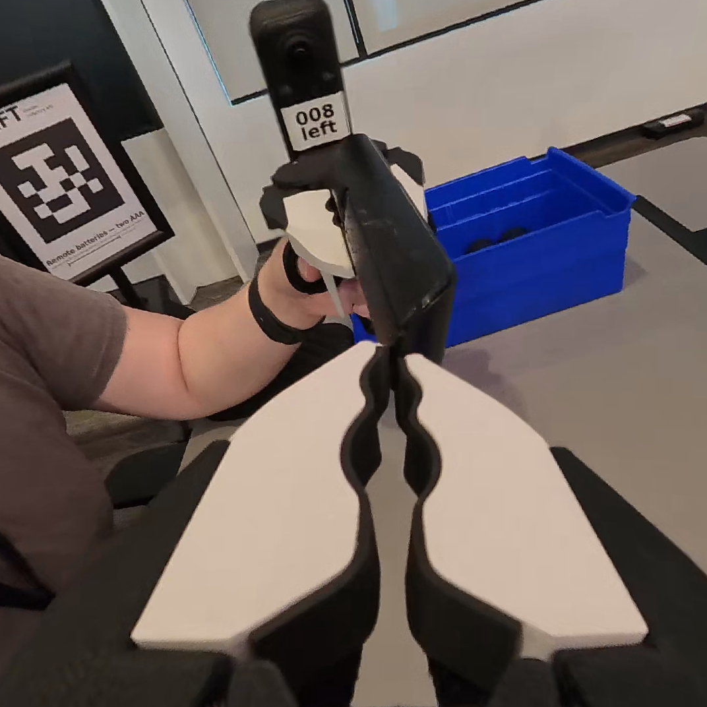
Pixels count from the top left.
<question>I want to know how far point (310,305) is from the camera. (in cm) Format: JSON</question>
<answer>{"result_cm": 38.9}</answer>
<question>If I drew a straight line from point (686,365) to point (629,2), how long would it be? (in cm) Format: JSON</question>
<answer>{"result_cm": 292.2}</answer>
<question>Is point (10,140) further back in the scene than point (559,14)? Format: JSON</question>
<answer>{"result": false}</answer>
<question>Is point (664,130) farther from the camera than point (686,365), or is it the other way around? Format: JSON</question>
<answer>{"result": "point (664,130)"}</answer>
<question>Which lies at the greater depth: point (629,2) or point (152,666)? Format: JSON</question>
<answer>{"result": "point (629,2)"}</answer>
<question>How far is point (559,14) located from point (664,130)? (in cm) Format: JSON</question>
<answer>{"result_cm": 78.6}</answer>
